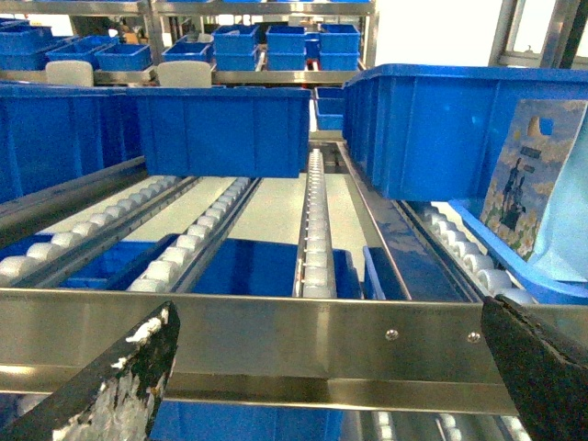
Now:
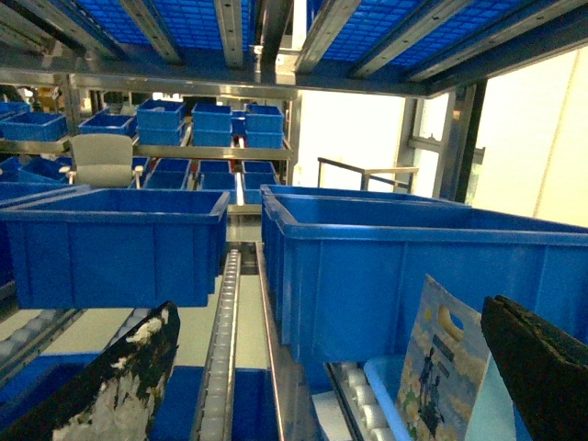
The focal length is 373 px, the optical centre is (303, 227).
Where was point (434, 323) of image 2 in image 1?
[522, 138]
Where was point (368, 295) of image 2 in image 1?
[457, 136]
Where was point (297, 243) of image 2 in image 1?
[391, 83]
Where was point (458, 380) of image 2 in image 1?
[544, 168]
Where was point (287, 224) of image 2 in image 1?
[382, 66]
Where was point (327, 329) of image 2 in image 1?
[416, 168]
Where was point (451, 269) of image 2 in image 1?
hidden
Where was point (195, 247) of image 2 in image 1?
[289, 121]
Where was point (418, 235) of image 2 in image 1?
[511, 73]
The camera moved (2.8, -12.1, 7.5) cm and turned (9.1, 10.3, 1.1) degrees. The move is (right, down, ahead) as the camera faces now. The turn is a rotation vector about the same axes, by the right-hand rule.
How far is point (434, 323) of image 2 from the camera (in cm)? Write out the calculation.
Match in image 1: (522, 138)
Lens distortion: small
Corrected for the turn = (522, 138) rotated by (-9.1, -10.3, -1.1) degrees = (435, 200)
Disparity in y = 200 - 323 = -123 px
Pixels from centre = 200 - 227 = -27 px
Depth = (focal length × move down - pixels from centre × move ahead) / disparity = (373 × (-12.1) - (-27) × 7.5) / (-123) = (-4513.3 - (-202.5)) / (-123) = -4310.8 / (-123) = 35.0 cm
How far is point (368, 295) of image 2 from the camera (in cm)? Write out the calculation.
Match in image 1: (457, 136)
Lens distortion: small
Corrected for the turn = (457, 136) rotated by (-9.1, -10.3, -1.1) degrees = (379, 198)
Disparity in y = 198 - 295 = -97 px
Pixels from centre = 198 - 227 = -29 px
Depth = (focal length × move down - pixels from centre × move ahead) / disparity = (373 × (-12.1) - (-29) × 7.5) / (-97) = (-4513.3 - (-217.5)) / (-97) = -4295.8 / (-97) = 44.3 cm
